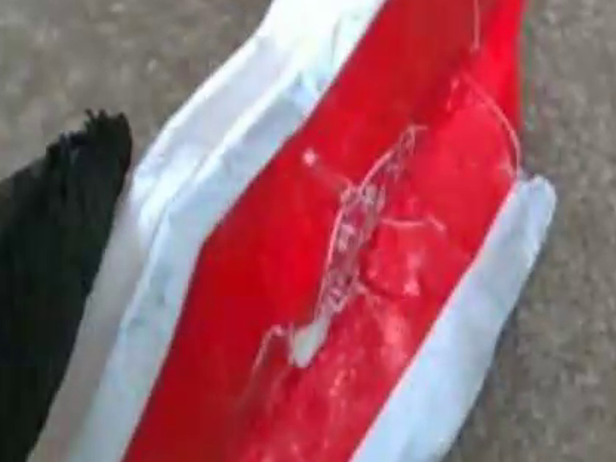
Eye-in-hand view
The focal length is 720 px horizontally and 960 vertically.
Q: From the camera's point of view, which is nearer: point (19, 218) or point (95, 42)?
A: point (19, 218)
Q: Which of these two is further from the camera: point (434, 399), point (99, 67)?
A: point (99, 67)
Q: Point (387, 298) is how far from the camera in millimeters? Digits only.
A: 173
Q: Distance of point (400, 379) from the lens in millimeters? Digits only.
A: 174
